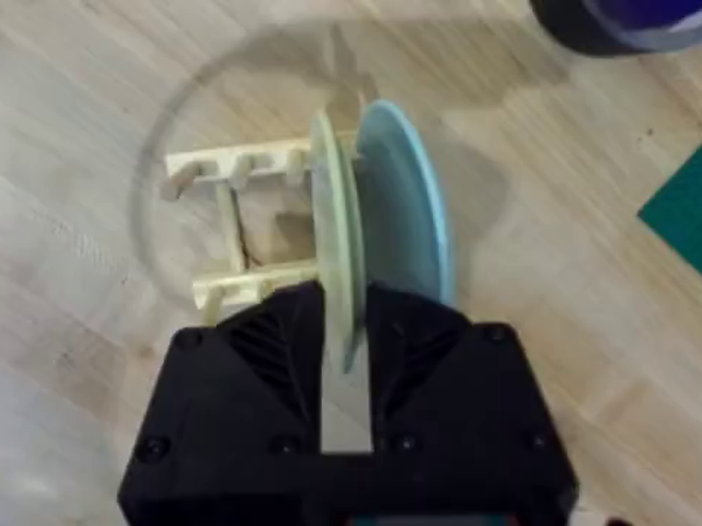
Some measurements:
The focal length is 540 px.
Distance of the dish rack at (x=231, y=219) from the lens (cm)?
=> 28.3 cm from the camera.
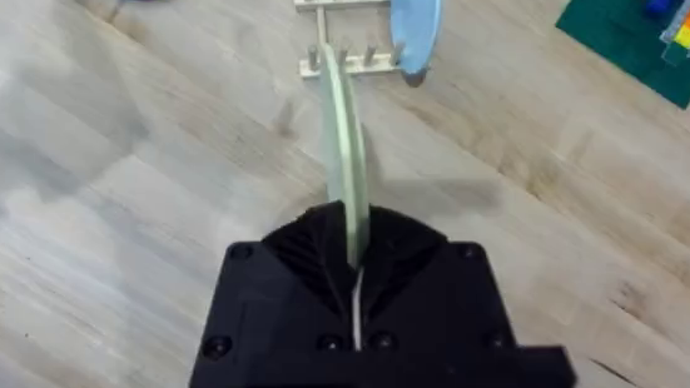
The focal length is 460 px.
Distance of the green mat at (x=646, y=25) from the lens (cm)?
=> 45.7 cm from the camera.
